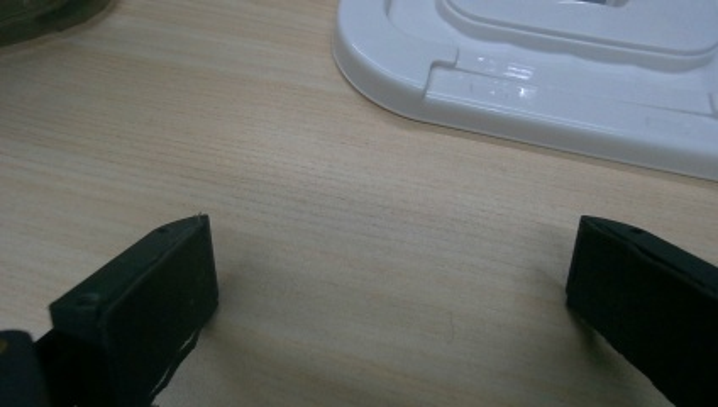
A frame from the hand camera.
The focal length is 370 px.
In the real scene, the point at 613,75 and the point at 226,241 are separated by 13.7 cm, point to point.
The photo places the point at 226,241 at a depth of 10.3 cm.
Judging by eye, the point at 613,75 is 12.4 cm from the camera.
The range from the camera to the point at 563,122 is 11.1 cm.
